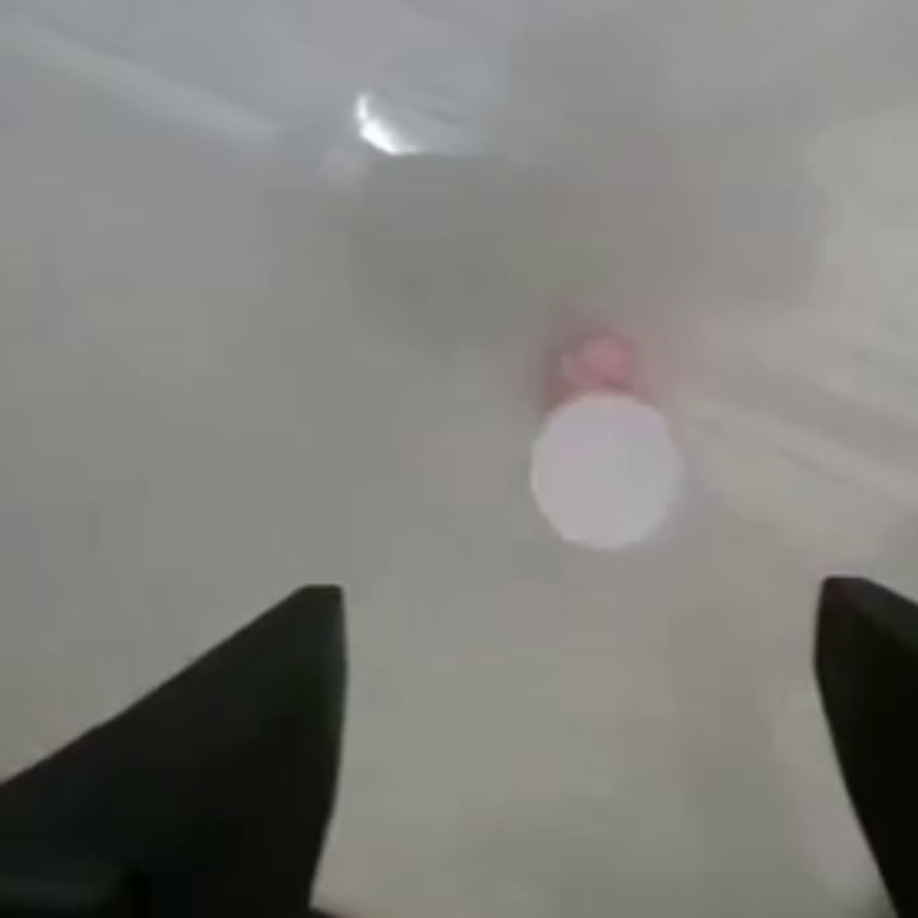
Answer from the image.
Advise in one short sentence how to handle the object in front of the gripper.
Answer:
Center the open jaws around the round white part, then close them gently so it doesn't slip or get crushed.
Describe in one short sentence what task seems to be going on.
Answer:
A gripper with open dark jaws seems to be reaching toward a small object with a round white end, perhaps to pick it up.
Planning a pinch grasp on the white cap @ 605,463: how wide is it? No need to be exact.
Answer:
0.03 m
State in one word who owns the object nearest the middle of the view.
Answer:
Unknown
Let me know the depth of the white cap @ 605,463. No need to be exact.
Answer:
0.19 m
